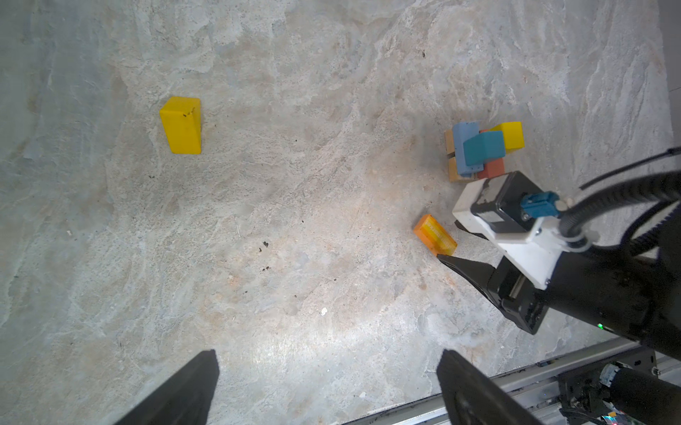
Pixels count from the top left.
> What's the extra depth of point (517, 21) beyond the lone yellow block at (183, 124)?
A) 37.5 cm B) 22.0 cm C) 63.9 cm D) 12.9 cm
D)
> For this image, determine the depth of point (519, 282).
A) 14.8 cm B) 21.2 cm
B)
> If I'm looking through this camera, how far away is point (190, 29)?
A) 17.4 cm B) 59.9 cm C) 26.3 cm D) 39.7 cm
C)
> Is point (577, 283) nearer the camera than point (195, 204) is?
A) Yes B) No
A)
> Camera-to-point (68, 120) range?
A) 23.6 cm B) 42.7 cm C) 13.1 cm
A)
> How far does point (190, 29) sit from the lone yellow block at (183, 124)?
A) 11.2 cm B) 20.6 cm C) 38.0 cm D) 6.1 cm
A)
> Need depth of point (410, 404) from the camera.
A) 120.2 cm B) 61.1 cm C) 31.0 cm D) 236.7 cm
C)
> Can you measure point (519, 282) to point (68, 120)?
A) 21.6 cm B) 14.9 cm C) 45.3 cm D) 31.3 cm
C)
